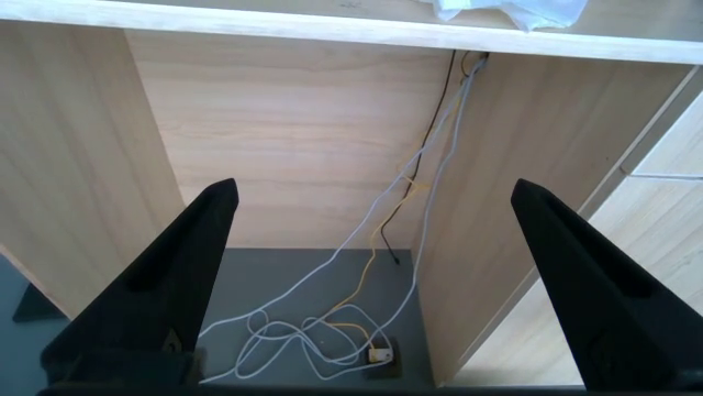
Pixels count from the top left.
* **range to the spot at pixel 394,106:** 89.2 centimetres
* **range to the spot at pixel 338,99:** 87.3 centimetres
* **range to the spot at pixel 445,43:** 29.2 centimetres
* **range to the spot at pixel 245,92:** 84.8 centimetres
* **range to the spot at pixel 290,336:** 108.3 centimetres
